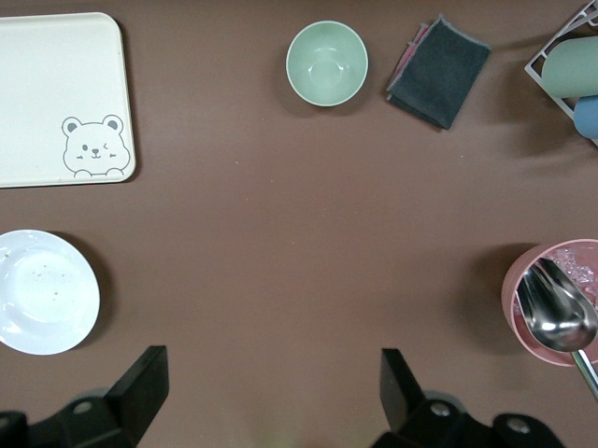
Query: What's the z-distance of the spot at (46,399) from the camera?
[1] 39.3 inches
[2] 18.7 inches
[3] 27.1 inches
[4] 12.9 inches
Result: 3
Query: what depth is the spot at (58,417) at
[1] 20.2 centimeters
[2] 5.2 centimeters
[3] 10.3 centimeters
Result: 3
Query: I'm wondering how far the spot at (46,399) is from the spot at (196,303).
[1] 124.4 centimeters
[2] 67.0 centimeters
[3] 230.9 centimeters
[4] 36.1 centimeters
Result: 4
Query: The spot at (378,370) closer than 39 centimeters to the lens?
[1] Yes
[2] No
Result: 2
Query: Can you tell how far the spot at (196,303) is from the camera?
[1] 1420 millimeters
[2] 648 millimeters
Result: 2
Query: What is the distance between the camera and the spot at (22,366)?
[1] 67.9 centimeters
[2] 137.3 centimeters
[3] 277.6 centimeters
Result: 1
